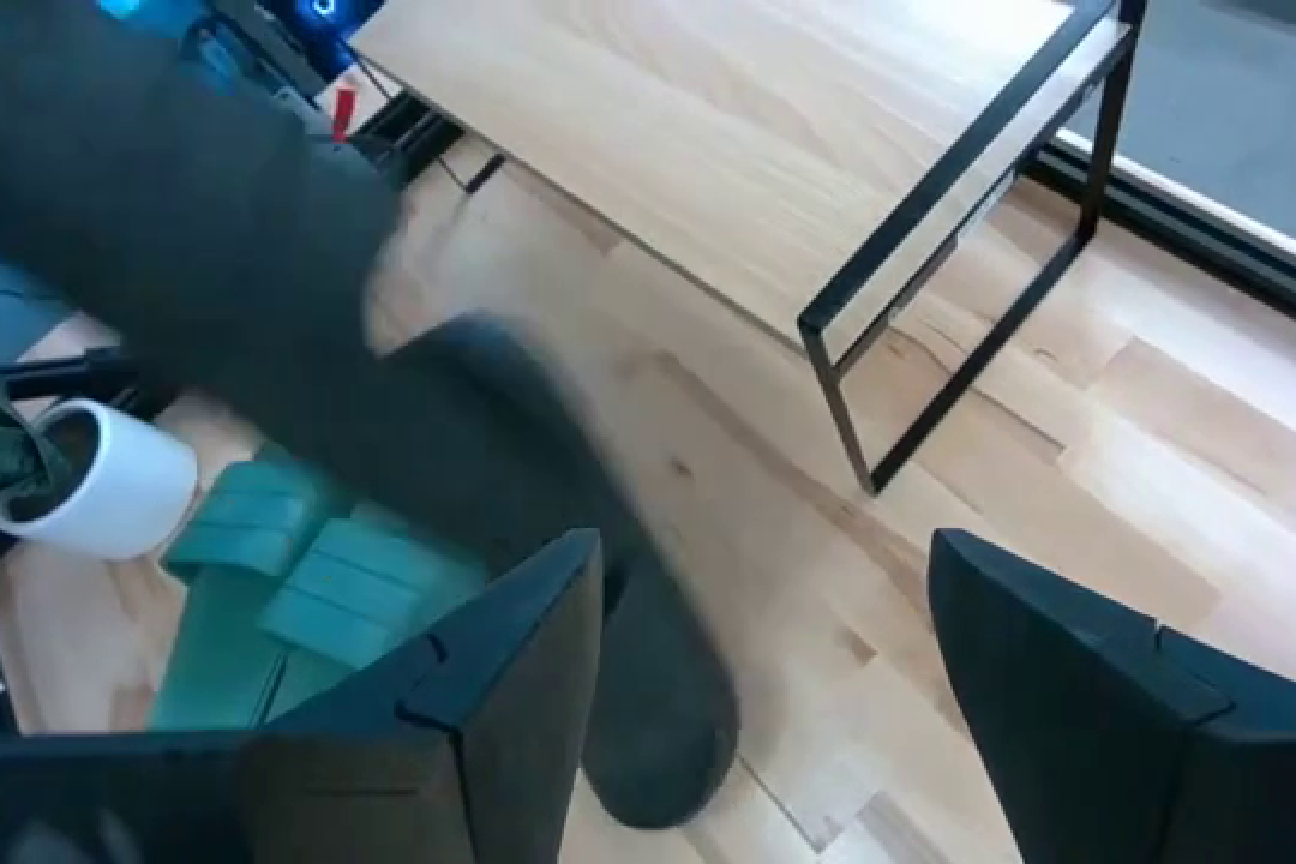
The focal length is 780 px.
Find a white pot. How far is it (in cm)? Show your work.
Position in the image: (121, 512)
Edges: (69, 549), (127, 417)
Size in the image = sqrt((127 - 69)**2 + (549 - 417)**2) = 144 px
True size ~ 9.6 cm
Depth = focal length * true size / size in the image = 780 * 9.6 / 144 = 52.0 cm
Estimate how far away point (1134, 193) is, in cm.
44.6
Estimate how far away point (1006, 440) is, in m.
0.422
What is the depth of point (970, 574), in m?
0.094
